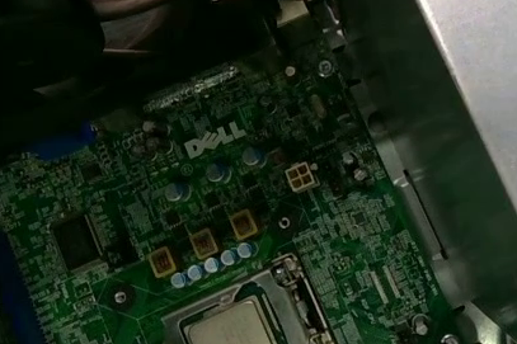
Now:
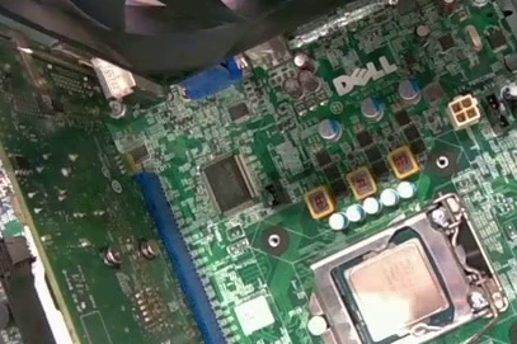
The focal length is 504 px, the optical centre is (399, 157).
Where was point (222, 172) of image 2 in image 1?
[72, 230]
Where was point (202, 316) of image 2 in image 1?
out of view
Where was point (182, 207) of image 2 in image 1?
[30, 265]
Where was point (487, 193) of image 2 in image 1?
[325, 252]
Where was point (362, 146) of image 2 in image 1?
[210, 207]
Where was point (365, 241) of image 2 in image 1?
[210, 297]
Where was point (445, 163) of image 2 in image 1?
[287, 223]
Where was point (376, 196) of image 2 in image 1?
[217, 256]
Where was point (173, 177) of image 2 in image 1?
[22, 235]
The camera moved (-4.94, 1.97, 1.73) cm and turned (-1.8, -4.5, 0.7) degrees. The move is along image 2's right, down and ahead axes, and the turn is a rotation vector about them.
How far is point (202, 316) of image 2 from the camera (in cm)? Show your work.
In image 1: out of view, so can't triangulate
Depth ~ 19.1 cm
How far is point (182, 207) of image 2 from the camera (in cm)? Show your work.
In image 1: (30, 265)
Lens distortion: too large to triangulate
Depth ~ 20.5 cm
